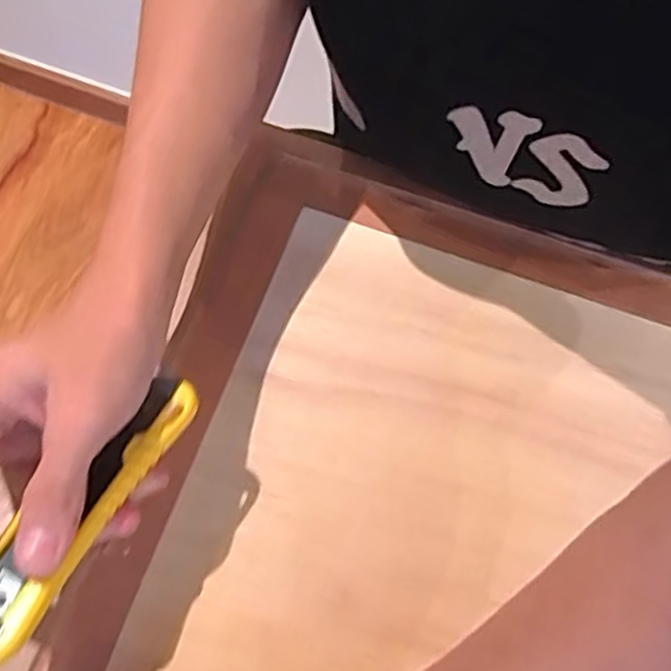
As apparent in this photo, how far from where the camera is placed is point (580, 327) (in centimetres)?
42.5

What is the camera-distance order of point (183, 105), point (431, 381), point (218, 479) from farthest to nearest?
1. point (431, 381)
2. point (218, 479)
3. point (183, 105)

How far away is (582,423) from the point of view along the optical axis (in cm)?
39.4

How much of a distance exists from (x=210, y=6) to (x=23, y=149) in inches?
47.07

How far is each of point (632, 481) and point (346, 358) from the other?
0.15 m

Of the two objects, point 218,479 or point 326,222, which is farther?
point 326,222

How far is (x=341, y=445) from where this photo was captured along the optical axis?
0.37 metres

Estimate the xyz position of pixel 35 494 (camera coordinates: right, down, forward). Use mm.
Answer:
(-107, 57, 251)

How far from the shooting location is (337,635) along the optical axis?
0.34 meters

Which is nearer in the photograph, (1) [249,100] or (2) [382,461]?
(1) [249,100]

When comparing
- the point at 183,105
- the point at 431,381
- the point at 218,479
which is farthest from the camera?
the point at 431,381

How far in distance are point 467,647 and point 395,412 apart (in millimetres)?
132

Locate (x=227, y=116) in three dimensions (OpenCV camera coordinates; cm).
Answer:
(-4.9, -9.8, 32.3)

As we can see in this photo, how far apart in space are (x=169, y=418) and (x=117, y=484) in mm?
33

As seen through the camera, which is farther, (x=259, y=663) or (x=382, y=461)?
(x=382, y=461)

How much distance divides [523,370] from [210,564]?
0.19 meters

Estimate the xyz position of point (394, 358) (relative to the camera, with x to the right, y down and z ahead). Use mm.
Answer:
(31, 12, 399)

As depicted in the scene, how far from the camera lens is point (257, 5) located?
327 millimetres

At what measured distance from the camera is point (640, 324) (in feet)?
1.40

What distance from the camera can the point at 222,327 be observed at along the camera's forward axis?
39.2cm

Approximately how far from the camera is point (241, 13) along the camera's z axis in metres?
0.32

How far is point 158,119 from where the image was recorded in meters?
0.31

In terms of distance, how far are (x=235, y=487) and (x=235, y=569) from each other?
38 mm
